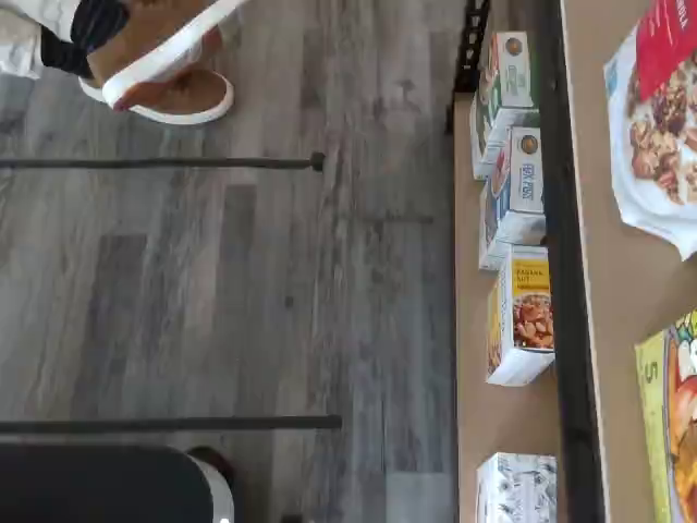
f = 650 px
the spot at pixel (163, 292) camera depth = 108.6 cm
range to the spot at pixel (451, 340) = 103.3 cm
the spot at pixel (312, 202) camera depth = 112.5 cm
viewer distance to the spot at pixel (349, 447) = 99.1 cm
the spot at pixel (465, 487) distance from viewpoint = 89.8 cm
the spot at pixel (342, 307) distance to camera = 106.1 cm
